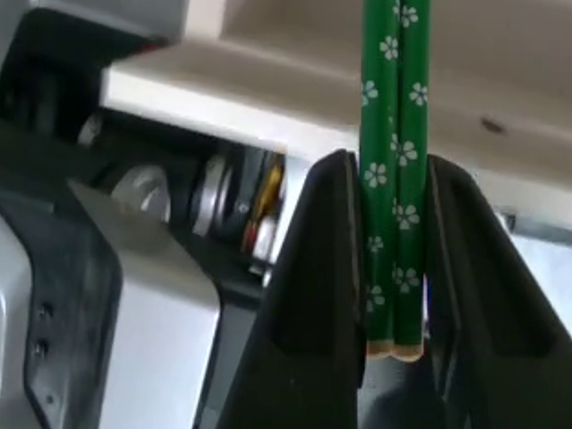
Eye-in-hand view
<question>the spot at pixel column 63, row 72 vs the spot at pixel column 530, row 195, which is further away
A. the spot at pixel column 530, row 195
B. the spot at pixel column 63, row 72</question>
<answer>B.</answer>
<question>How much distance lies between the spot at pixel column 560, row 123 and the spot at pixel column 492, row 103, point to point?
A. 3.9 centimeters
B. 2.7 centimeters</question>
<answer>A.</answer>
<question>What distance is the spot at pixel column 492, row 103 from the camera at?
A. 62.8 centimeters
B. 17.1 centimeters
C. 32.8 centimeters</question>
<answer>C.</answer>
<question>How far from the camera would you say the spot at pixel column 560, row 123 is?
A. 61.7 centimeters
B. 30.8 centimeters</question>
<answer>B.</answer>
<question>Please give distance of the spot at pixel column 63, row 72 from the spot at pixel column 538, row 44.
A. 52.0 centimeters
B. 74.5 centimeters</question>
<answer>A.</answer>
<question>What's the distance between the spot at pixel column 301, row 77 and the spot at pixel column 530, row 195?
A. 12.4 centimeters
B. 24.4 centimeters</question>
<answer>A.</answer>
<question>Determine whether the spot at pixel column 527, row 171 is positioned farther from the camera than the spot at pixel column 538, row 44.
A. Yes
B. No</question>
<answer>B.</answer>
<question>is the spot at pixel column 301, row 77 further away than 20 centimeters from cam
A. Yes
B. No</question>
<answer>A.</answer>
